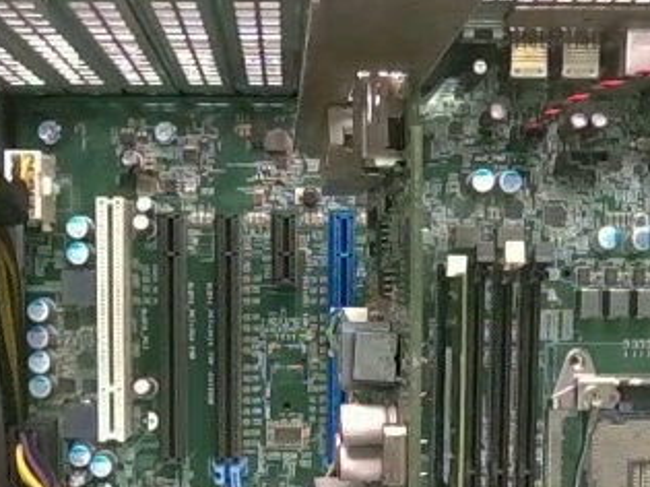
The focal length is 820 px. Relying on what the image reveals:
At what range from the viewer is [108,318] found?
0.919 ft

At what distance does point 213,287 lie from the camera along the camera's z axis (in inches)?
11.59

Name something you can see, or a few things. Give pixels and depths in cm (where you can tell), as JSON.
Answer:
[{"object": "empty CPU socket", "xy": [648, 485], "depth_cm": 29.7}, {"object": "gpu", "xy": [358, 465]}]

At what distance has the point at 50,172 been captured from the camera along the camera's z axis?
28.5cm

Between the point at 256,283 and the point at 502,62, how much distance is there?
0.12m

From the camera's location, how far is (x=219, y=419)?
286 mm

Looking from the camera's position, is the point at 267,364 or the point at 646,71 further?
the point at 267,364

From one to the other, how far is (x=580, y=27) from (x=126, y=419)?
206 millimetres

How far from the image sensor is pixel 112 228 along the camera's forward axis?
281 mm

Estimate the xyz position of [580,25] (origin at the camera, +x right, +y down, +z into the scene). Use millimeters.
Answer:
(86, -72, 286)

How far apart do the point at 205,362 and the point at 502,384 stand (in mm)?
109

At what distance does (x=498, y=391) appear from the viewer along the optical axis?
0.29 m

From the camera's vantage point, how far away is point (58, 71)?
0.877 feet

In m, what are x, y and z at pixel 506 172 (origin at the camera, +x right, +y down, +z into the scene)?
(0.064, -0.024, 0.294)

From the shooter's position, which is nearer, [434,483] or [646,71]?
[646,71]

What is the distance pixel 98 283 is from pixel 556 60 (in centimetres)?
17.7

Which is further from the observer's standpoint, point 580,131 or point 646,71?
point 580,131

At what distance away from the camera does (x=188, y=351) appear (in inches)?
11.50
